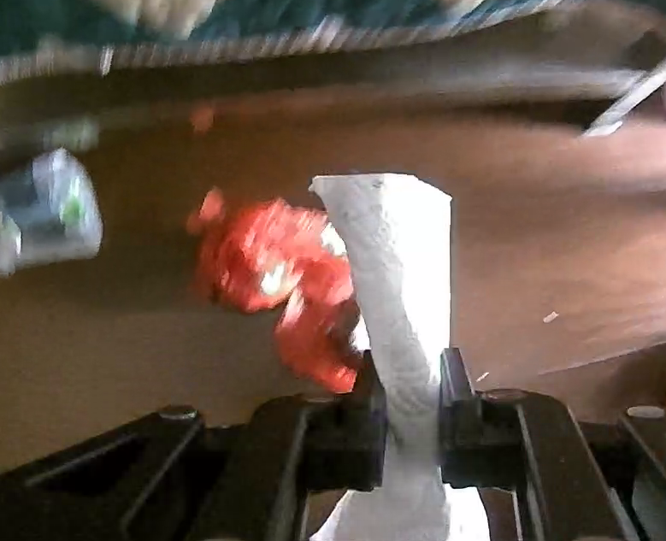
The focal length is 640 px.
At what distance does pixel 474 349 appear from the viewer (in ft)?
1.640

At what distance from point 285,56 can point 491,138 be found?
21.1 cm

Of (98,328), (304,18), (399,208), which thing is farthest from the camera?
(98,328)

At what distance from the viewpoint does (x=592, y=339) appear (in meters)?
0.510

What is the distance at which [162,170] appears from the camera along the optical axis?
0.497m

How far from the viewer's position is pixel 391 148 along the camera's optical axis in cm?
52.1

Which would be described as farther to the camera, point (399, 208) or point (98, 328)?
point (98, 328)

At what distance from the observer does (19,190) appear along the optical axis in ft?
1.503

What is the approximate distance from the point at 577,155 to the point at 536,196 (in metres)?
0.061

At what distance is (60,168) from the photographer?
0.471 metres

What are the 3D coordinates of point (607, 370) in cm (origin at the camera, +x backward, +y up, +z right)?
(-50.5, -8.9, 23.0)

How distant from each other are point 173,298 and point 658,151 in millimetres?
460

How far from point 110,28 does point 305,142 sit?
10.69 inches

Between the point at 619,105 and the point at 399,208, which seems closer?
the point at 399,208

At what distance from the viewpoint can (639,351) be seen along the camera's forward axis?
0.511m

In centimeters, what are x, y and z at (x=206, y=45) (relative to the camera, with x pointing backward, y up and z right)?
(-28.9, 10.6, -6.3)

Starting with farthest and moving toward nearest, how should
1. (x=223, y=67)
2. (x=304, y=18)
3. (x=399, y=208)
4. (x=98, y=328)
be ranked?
(x=98, y=328) → (x=223, y=67) → (x=304, y=18) → (x=399, y=208)

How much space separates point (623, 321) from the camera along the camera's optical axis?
51.5 centimetres

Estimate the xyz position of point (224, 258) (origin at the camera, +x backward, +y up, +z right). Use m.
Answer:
(-0.447, 0.008, -0.077)

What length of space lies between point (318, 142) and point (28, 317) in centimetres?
27.4

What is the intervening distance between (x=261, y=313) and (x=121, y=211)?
0.449 ft

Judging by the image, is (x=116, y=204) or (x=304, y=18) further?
(x=116, y=204)

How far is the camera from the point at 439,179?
0.522m
